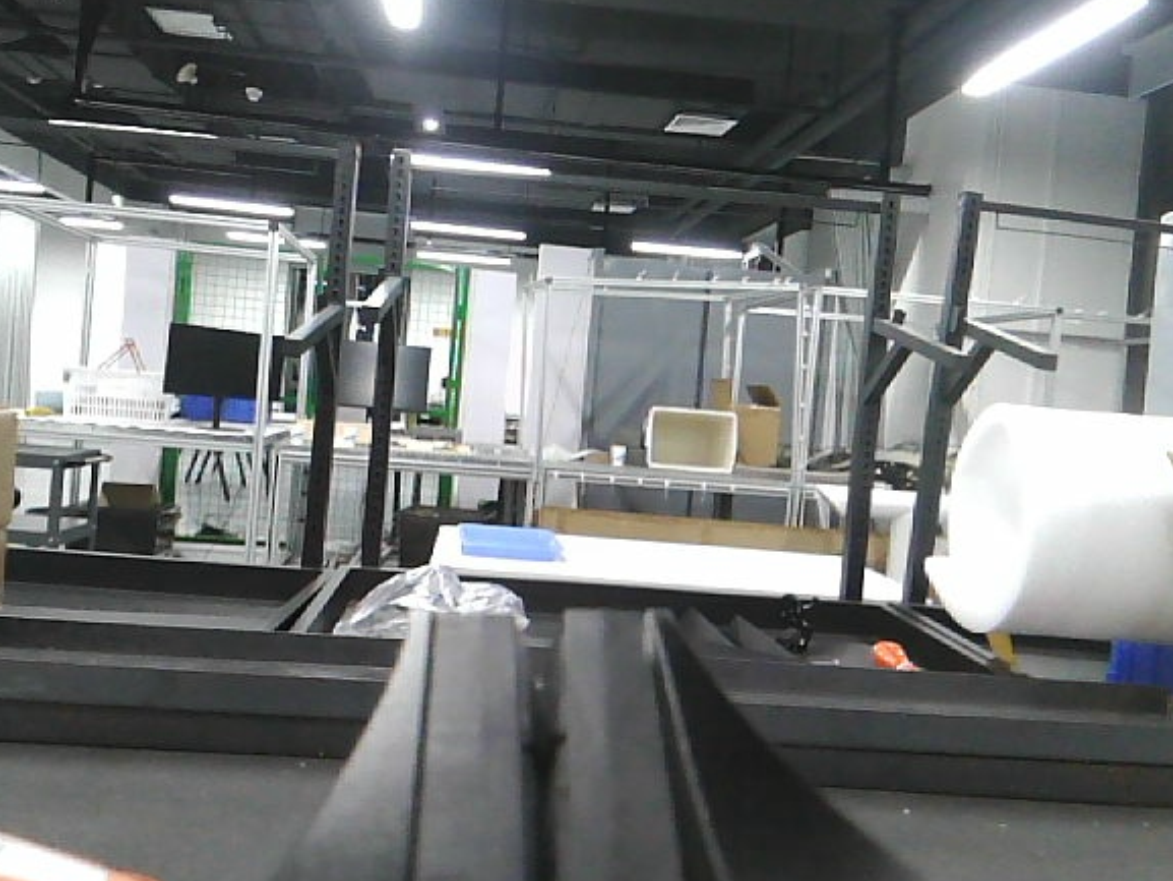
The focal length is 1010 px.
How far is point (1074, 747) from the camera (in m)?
1.001
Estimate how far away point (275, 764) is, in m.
0.936
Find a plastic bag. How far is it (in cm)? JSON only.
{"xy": [397, 595], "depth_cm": 174.3}
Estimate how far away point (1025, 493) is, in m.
1.497
